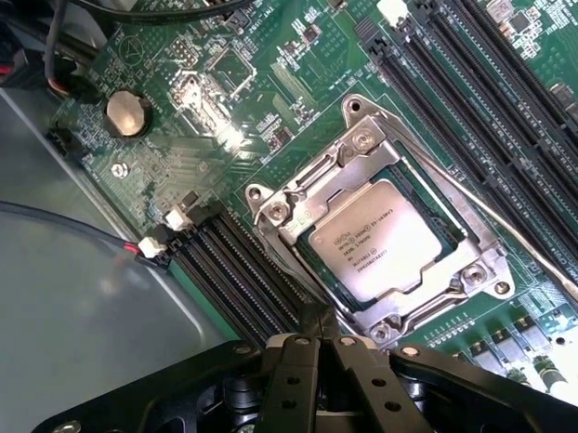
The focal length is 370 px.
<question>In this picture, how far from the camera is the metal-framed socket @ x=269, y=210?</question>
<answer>Roughly 15.9 centimeters from the viewpoint.</answer>
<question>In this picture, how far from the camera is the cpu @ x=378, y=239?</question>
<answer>Roughly 15.0 centimeters from the viewpoint.</answer>
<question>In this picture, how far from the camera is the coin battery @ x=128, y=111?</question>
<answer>Roughly 16.7 centimeters from the viewpoint.</answer>
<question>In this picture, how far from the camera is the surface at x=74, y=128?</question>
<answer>Roughly 18.2 centimeters from the viewpoint.</answer>
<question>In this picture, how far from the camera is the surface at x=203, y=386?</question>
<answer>Roughly 9.0 centimeters from the viewpoint.</answer>
